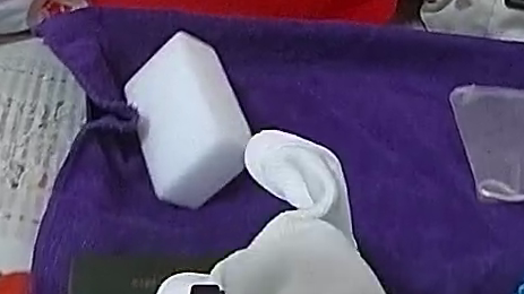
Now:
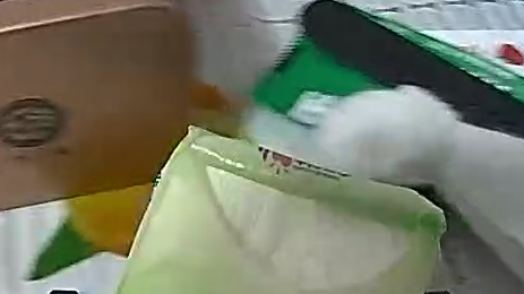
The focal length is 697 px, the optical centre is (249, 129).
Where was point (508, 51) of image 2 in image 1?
out of view
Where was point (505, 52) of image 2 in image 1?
out of view
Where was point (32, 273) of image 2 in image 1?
out of view
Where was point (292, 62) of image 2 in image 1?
out of view
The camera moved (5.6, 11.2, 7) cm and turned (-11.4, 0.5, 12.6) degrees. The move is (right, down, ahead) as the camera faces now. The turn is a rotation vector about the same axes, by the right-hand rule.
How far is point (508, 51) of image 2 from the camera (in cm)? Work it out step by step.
Same point in image 1: out of view, so can't triangulate
Estimated depth ≈ 22.2 cm
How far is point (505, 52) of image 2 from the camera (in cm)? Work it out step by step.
Same point in image 1: out of view, so can't triangulate
Estimated depth ≈ 22.1 cm
